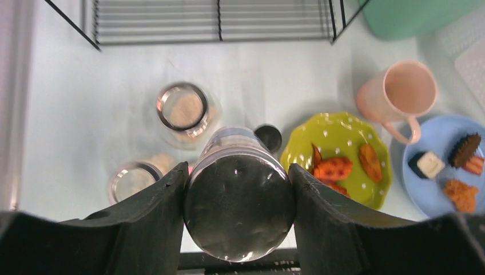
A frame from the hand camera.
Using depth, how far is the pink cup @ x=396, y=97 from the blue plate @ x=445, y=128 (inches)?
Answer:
5 in
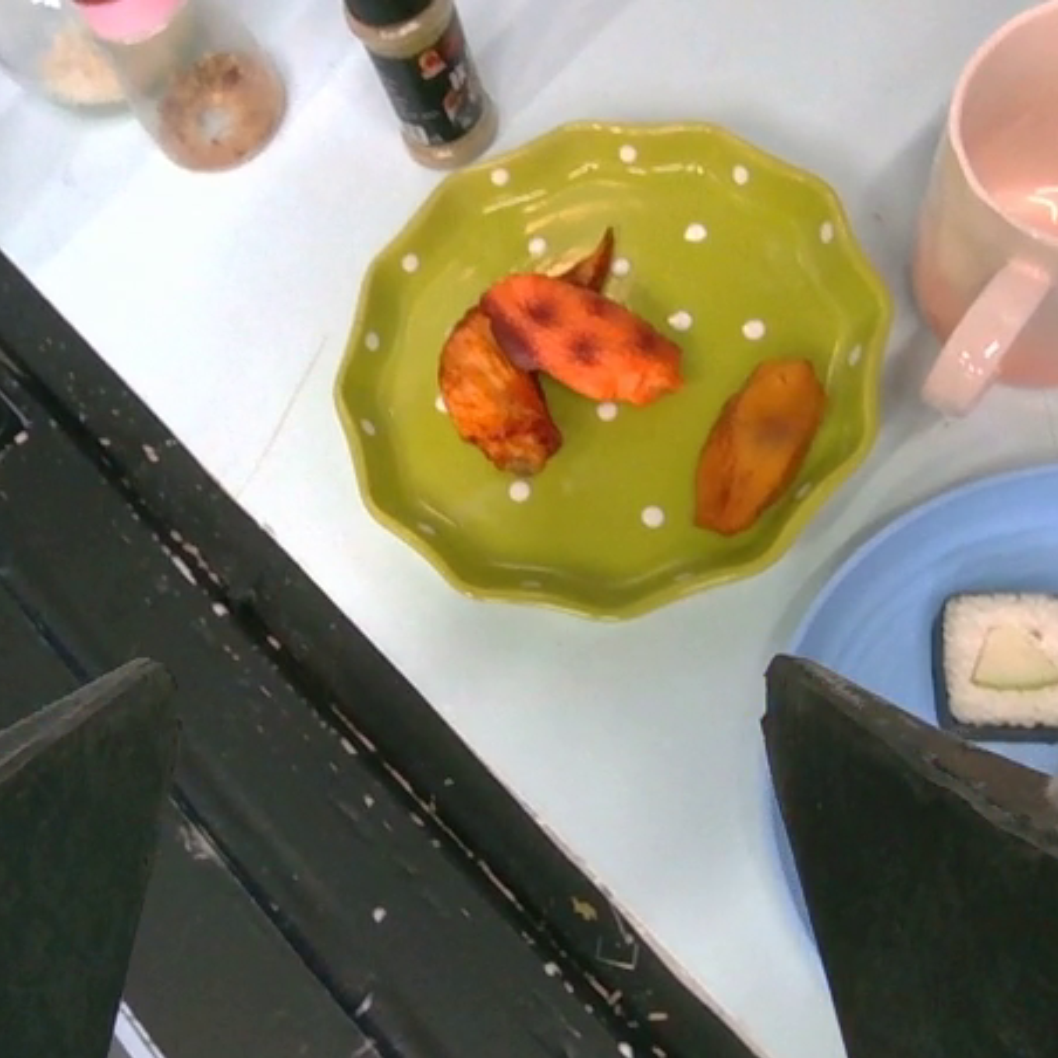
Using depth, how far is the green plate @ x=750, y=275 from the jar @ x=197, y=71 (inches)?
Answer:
9 in
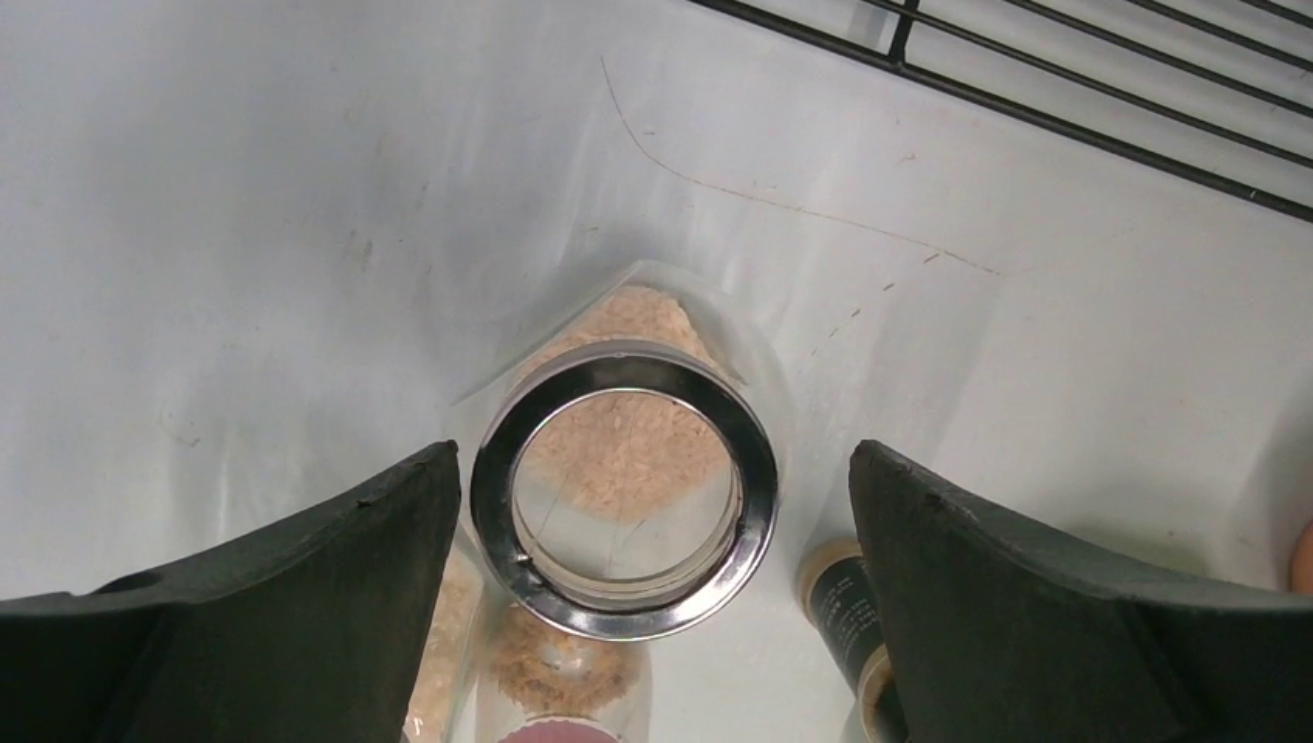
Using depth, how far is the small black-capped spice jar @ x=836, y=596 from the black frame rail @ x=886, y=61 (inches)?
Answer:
7 in
